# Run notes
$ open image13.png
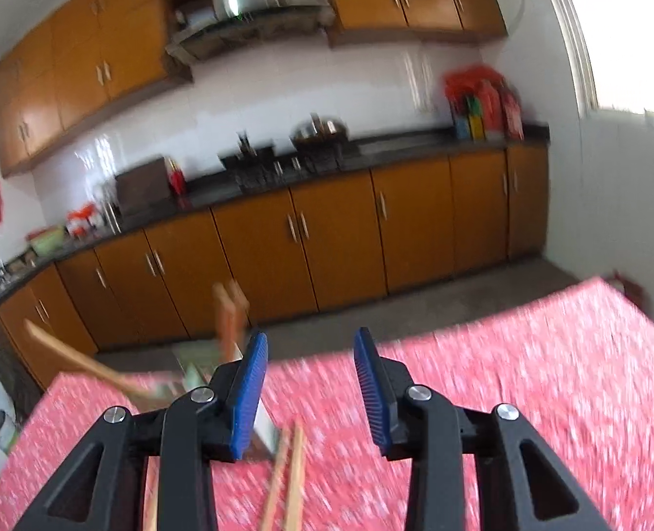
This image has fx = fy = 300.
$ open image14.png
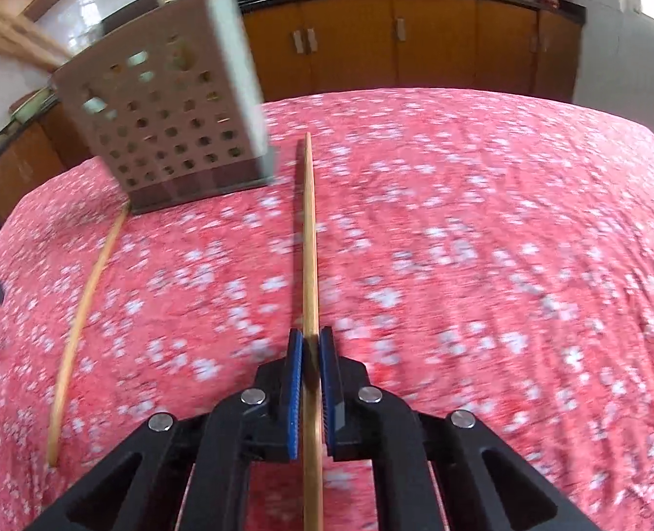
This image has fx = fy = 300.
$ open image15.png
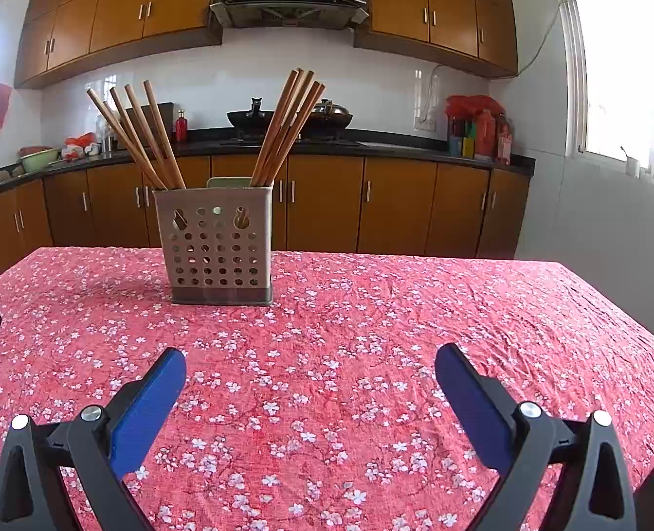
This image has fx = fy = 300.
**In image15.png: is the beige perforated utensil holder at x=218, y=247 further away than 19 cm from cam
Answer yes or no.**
yes

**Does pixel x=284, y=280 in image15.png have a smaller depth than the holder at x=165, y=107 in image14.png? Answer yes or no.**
no

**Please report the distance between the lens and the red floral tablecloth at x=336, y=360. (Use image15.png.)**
28 cm

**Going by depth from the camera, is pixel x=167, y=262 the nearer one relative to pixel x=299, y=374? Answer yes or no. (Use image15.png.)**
no

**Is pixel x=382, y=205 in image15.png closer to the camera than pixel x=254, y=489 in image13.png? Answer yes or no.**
no

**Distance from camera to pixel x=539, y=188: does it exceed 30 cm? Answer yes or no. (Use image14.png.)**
no

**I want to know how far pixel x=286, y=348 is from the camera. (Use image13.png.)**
146 cm

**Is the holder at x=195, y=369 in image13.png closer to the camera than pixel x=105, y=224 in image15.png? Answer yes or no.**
yes

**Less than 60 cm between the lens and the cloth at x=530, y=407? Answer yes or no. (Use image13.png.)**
yes

